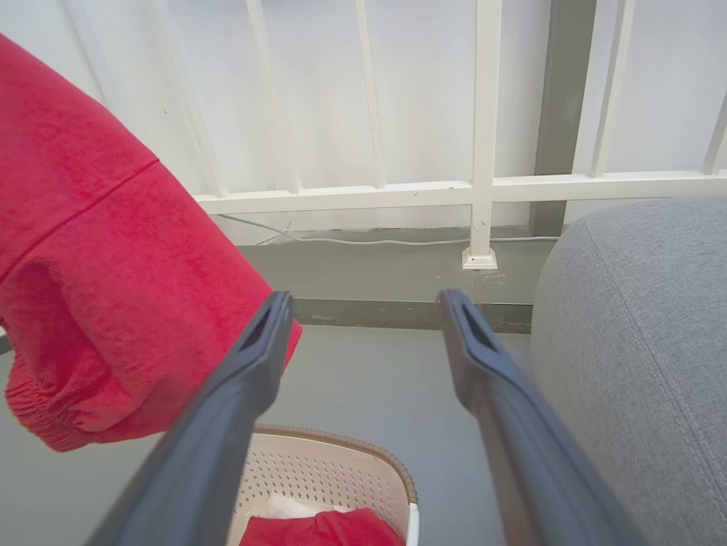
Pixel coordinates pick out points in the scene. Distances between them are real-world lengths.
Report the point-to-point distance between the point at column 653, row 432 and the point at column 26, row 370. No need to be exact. 35 cm
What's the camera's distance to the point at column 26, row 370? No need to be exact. 16 cm
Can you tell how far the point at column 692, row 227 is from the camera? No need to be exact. 35 cm
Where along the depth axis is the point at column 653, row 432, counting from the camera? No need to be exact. 24 cm
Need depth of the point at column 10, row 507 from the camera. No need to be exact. 56 cm
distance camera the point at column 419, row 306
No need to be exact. 75 cm
